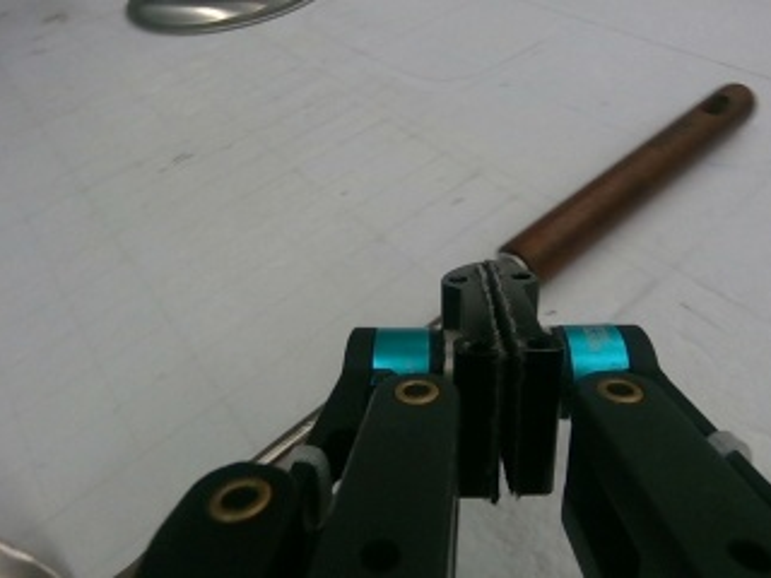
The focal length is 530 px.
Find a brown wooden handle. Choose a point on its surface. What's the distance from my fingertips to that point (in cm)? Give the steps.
Where the fingertips would meet: pixel (472, 319), depth ≈ 11.2 cm
Brown wooden handle: pixel (560, 234), depth ≈ 16.0 cm
Forward = object depth − fingertip depth = 16.0 − 11.2 = 4.8 cm
Right of the fingertips ≈ 3.1 cm
Down from the fingertips ≈ -2.3 cm
Total distance = √(forward² + right² + down²) = √(4.8² + 3.1² + (-2.3)²) = 6.2 cm
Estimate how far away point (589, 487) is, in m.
0.066
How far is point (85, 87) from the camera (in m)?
0.283
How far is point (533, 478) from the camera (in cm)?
7.4
